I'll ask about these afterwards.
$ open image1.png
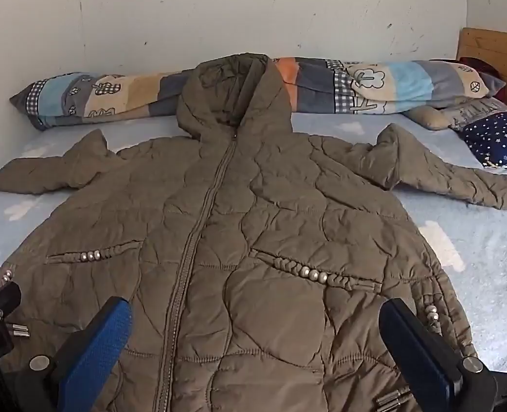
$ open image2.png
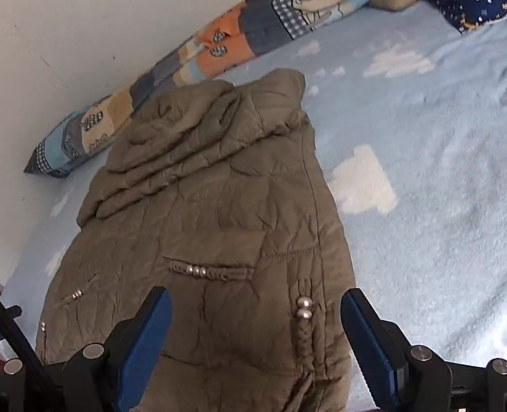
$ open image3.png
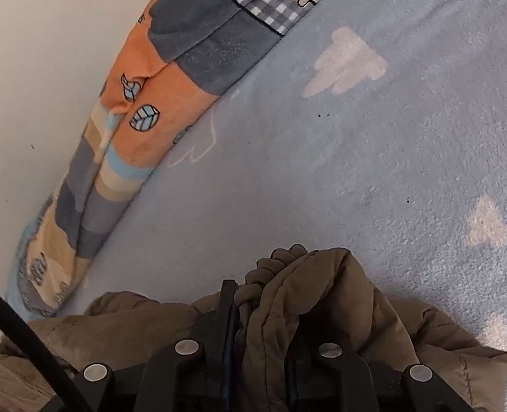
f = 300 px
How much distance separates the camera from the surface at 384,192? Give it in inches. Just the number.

7.4

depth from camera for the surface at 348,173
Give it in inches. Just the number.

8.6

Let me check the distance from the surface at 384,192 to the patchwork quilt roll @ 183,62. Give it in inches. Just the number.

12.0

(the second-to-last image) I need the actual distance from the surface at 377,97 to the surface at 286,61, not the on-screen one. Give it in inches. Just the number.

14.8

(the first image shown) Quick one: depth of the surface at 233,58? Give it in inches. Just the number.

28.2

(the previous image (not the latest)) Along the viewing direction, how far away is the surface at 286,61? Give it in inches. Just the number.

26.8

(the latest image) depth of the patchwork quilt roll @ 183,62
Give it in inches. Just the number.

13.9

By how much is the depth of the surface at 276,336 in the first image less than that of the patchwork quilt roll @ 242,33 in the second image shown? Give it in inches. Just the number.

21.7

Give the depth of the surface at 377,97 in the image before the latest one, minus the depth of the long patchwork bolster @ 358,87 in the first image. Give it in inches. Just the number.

-17.3

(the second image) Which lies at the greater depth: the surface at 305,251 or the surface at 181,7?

surface at 181,7

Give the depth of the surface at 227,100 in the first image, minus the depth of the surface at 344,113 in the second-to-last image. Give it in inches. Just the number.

13.5

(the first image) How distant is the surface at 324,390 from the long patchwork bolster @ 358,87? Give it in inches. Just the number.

33.6

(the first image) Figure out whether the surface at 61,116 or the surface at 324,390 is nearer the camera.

surface at 324,390

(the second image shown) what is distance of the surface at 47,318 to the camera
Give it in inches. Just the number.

16.3

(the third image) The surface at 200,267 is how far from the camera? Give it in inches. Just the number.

12.4

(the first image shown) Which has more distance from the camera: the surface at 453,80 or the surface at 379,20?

surface at 379,20

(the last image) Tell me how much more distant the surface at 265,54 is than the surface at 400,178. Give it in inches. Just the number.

6.6

